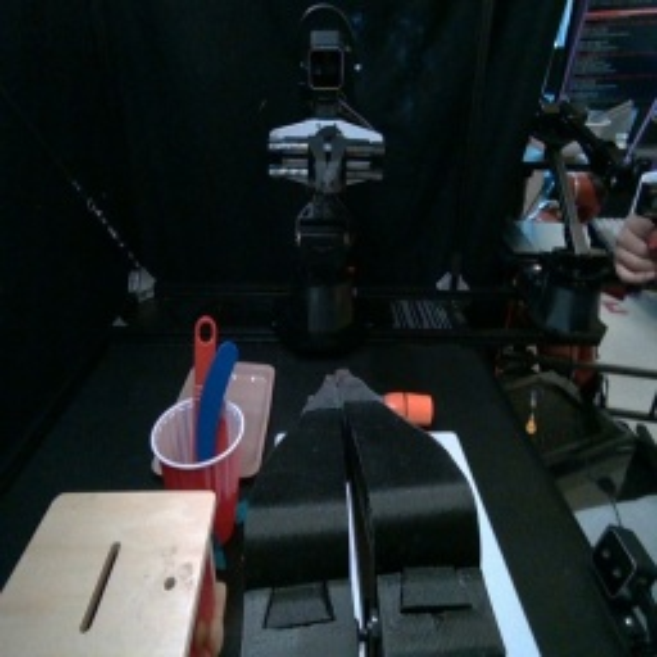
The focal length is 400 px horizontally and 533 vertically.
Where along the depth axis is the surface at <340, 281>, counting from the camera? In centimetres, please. Somewhere near 59.8 centimetres.
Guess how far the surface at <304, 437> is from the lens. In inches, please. The surface at <304, 437> sits about 3.9 inches away.
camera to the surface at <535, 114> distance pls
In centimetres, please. Estimated at 62.4 centimetres.
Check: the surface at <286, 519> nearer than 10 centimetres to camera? Yes.
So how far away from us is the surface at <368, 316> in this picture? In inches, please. 27.6 inches.
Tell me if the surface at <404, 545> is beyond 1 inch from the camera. Yes.
